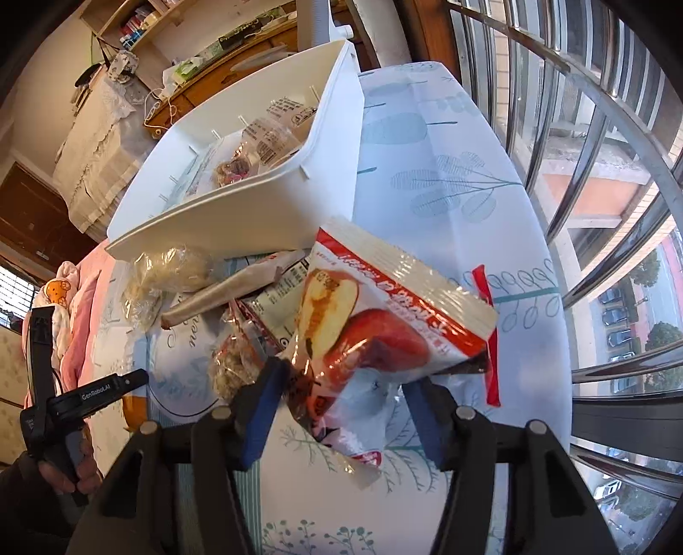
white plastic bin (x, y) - (256, 204)
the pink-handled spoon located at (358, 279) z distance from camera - No pink-handled spoon visible
